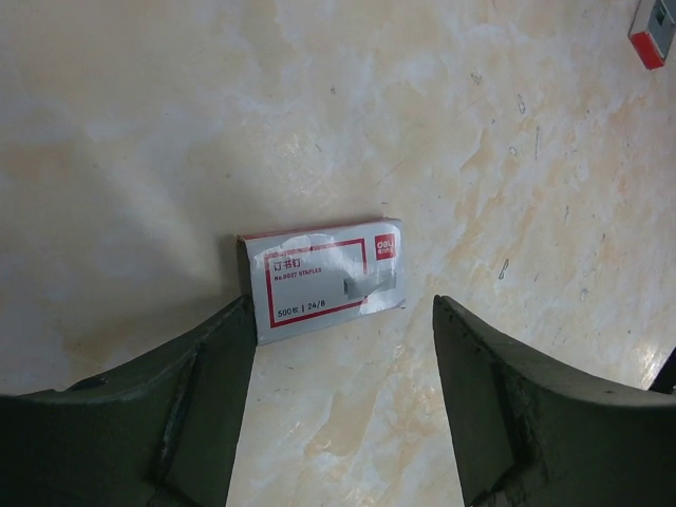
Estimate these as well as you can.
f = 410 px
[request] What's the straight distance from the spot at (317, 459) over to the spot at (489, 29)?
a) 37 centimeters b) 63 centimeters c) 22 centimeters d) 13 centimeters
[reply] c
[request] What's the straight distance from the spot at (176, 248) over to the spot at (154, 467)?
a) 3 centimeters b) 8 centimeters c) 5 centimeters
[reply] b
[request] What's the straight distance from the spot at (307, 475) over to the spot at (530, 62)?
a) 13 centimeters b) 24 centimeters c) 7 centimeters d) 43 centimeters
[reply] b
[request] From where this photo was taken, how far away is the spot at (173, 261)?
a) 14 centimeters b) 47 centimeters c) 25 centimeters
[reply] a
